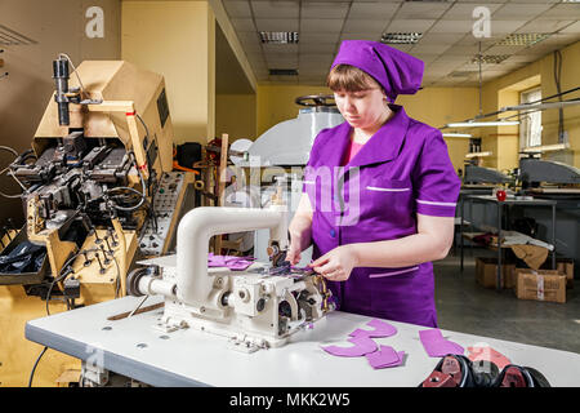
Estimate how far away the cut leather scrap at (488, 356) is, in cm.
81.5
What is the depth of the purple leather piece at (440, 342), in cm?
91.5
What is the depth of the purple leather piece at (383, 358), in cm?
85.0
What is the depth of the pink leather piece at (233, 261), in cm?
118.0
